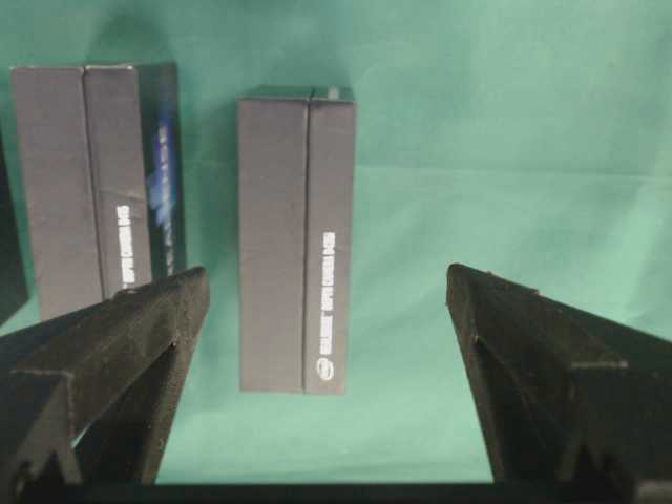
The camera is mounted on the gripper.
the green desk near (x=504, y=137) distance from viewpoint:
391 millimetres
camera range to the spot at (x=403, y=289):
418 millimetres
dark rectangular cardboard box position in the image:
(x=294, y=238)
est. distance the spot at (x=368, y=139) to the spot at (x=404, y=230):
59 millimetres
